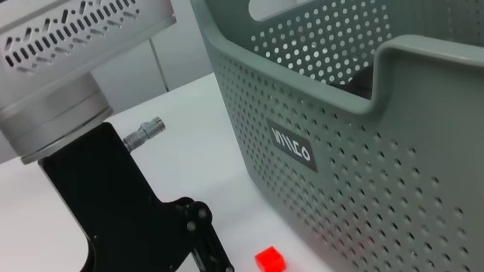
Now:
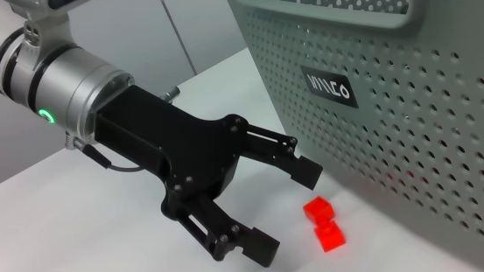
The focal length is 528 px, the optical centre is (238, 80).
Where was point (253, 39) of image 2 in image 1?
[223, 79]
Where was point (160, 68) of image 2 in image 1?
[132, 80]
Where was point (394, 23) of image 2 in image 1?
[357, 108]
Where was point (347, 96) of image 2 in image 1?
[307, 158]
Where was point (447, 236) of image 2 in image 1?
out of view
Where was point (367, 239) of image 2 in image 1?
out of view
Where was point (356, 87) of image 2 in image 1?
[317, 153]
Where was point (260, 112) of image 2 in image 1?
[225, 143]
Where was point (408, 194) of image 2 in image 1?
[357, 263]
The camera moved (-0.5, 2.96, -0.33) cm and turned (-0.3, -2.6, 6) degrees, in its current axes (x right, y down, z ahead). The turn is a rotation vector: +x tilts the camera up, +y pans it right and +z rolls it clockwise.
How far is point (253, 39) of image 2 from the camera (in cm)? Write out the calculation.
Same point in image 1: (223, 79)
Lens distortion: small
Corrected for the turn = (223, 79) rotated by (0.3, 2.6, -6) degrees = (247, 77)
Shift in y = 77 - 39 = 38 px
Pixels from centre = 77 - 80 = -3 px
Depth = (focal length * move down - pixels from centre * move ahead) / shift = (528 * 2.96 - (-3) * (-0.33)) / 38 = (1562.88 - 0.99) / 38 = 1561.89 / 38 = 41.1 cm
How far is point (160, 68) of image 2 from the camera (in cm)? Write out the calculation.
Same point in image 1: (132, 80)
Lens distortion: small
Corrected for the turn = (132, 80) rotated by (0.3, 2.6, -6) degrees = (157, 87)
Shift in y = 87 - 68 = 19 px
Pixels from centre = 87 - 80 = 7 px
Depth = (focal length * move down - pixels from centre * move ahead) / shift = (528 * 2.96 - 7 * (-0.33)) / 19 = (1562.88 - (-2.31)) / 19 = 1565.19 / 19 = 82.4 cm
